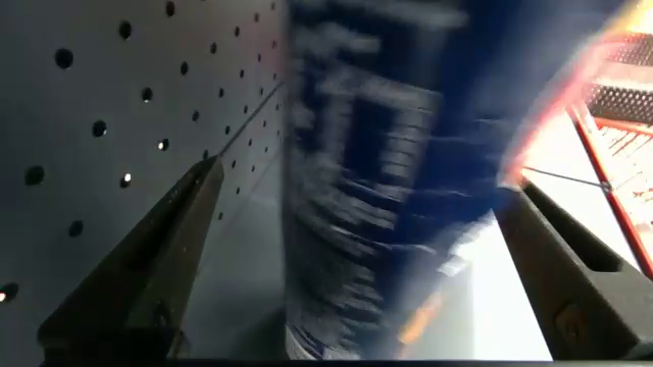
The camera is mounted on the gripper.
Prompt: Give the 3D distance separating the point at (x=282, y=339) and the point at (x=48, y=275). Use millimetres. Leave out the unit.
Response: 105

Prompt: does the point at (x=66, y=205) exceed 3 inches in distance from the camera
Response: yep

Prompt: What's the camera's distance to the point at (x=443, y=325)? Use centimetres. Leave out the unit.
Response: 17.4

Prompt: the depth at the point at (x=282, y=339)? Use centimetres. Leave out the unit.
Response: 17.1

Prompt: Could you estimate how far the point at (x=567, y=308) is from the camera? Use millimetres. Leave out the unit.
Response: 82

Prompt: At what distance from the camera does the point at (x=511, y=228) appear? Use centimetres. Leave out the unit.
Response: 10.5

